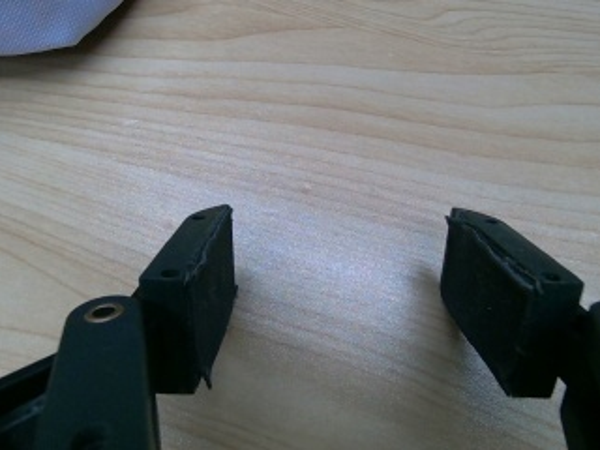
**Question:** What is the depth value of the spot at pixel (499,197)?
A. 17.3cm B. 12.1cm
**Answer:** B

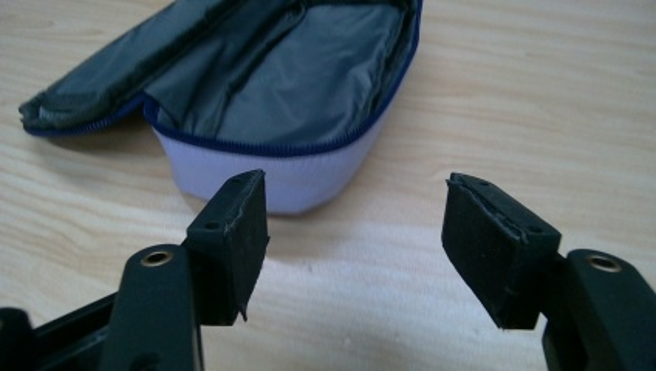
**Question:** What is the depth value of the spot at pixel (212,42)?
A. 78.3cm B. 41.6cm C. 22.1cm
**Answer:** C

